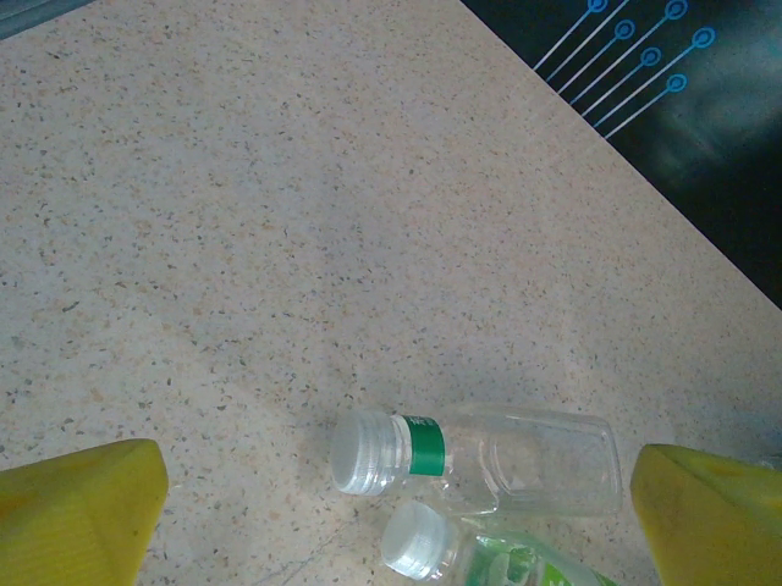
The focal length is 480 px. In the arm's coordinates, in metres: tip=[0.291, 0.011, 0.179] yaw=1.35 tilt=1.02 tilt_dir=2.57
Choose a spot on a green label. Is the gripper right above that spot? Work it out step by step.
Green label: at (428, 463)
Where the gripper would land: (225, 497)
Error right in the picture ≈ 0.084 m
Error up in the picture ≈ 0.017 m
Picture right, in the arm's axes = (cos(yaw), sin(yaw)) = (cos(1.35), sin(1.35)) = (0.219, 0.976)
Picture up, in the arm's axes = (-sin(yaw), cos(yaw)) = (-0.976, 0.219)
Move = error right × picture right + error up × picture up = 0.084 × (0.219, 0.976) + 0.017 × (-0.976, 0.219) = (0.002, 0.086) m
Target = tip + move = (0.291, 0.011) + (0.002, 0.086) = (0.293, 0.097) m
Distance to move = √(0.002² + 0.086²) = 0.086 m
Lined up (within 0.02 m)? 0.086 ≥ 0.02, so no
